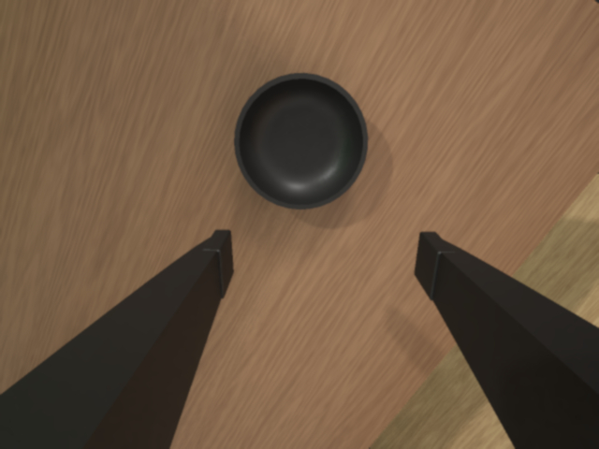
How far is the bowl at pixel <300, 140> from me, looking through this camera in cm? 22.0 cm
Say the depth of the surface at <325, 253>. I need it in cm. 25.2 cm
please estimate depth for the surface at <191, 217>
I need it in cm. 24.1 cm
How far does the camera sit from the surface at <300, 261> in cm? 25.4 cm
Can you tell how far the surface at <5, 304> is from the camera in cm? 26.4 cm
how far away is the surface at <368, 383> from the camera in this shot
I need it in cm. 29.5 cm
Range to the surface at <42, 36> in cm? 20.2 cm
